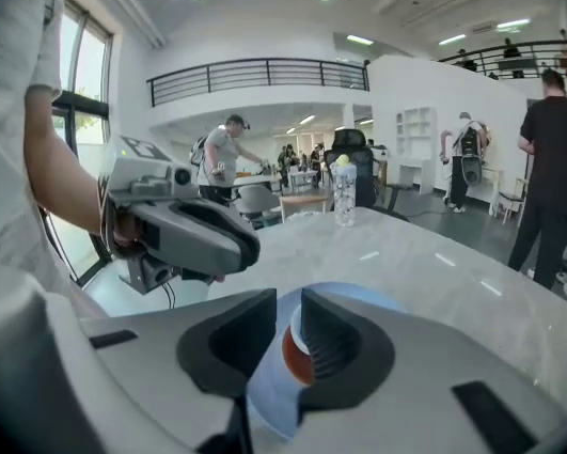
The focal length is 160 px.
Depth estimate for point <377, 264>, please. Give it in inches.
14.0 in
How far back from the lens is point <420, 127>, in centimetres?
242.4 cm
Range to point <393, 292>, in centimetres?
27.6 cm
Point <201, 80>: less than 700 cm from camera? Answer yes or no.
Yes
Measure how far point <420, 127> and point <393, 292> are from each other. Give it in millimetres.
4150 mm
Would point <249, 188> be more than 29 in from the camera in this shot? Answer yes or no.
Yes
